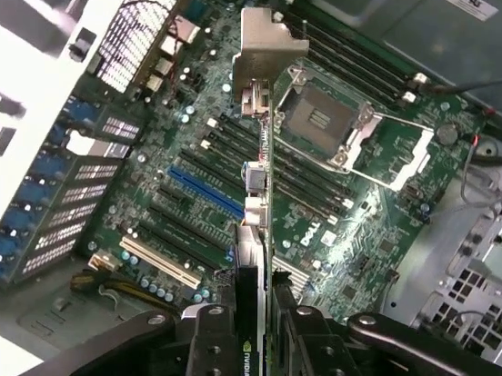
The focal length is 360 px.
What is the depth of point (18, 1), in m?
0.30
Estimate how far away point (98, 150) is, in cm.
27.7
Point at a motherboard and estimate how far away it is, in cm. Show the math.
Location: (370, 152)
Endpoints: (134, 97), (406, 253)
Apparent size = sqrt((406 - 134)^2 + (253 - 97)^2) = 314 px
Real size ≈ 30.8 cm
Depth = focal length * real size / apparent size = 360 * 30.8 / 314 = 35.3 cm
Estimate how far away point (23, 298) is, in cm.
25.6
